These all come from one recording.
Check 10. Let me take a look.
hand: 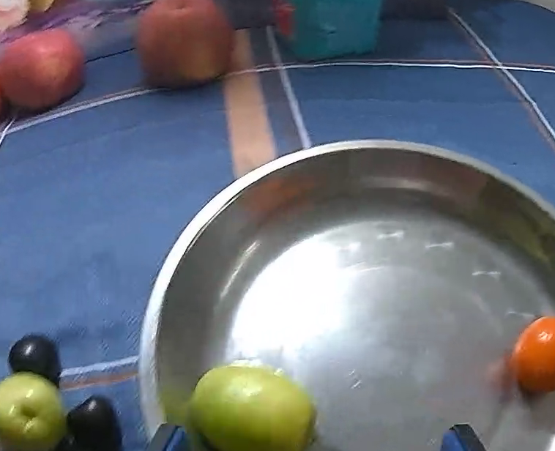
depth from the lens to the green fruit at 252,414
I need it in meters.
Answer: 0.157m.
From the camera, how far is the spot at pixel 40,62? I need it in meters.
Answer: I'd estimate 0.314m.
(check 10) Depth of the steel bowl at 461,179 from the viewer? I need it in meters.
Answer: I'd say 0.238m.
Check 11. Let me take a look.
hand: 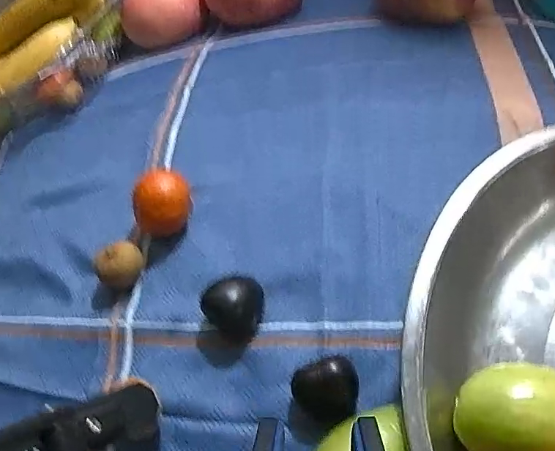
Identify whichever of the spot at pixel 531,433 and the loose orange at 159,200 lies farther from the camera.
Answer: The loose orange at 159,200 sits farther back.
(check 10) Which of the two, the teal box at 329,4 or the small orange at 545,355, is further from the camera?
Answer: I think the teal box.
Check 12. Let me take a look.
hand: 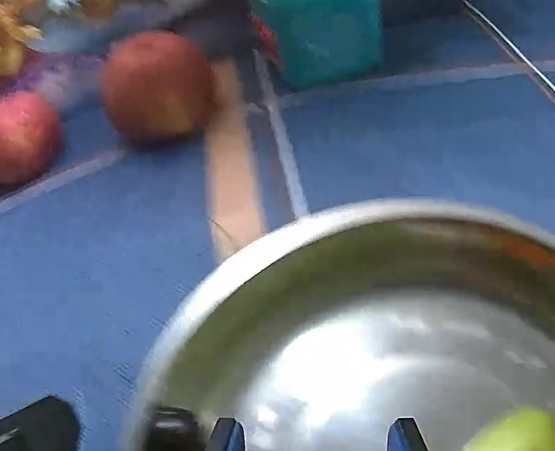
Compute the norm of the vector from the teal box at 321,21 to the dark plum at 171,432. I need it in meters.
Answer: Approximately 0.248m.
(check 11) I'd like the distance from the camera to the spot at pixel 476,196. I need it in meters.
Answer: It's about 0.168m away.
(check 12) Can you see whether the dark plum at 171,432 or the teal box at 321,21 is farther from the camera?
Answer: The teal box lies farther out.
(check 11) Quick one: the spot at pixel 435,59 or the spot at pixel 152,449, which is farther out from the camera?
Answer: That would be the spot at pixel 435,59.
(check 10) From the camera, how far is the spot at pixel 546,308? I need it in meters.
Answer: I'd say 0.209m.
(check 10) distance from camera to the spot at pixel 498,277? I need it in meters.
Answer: 0.226m.
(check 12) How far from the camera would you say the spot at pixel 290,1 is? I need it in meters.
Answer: Depth: 0.254m.
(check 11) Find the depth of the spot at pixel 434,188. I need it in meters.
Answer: I'd estimate 0.208m.
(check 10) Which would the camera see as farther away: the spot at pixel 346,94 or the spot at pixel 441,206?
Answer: Probably the spot at pixel 346,94.
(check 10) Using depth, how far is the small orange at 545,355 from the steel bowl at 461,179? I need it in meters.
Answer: That's roughly 0.109m.
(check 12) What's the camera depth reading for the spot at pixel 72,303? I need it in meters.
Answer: About 0.240m.
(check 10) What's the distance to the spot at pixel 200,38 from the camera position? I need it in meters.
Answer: Around 0.308m.
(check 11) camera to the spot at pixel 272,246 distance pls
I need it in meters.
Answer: About 0.218m from the camera.
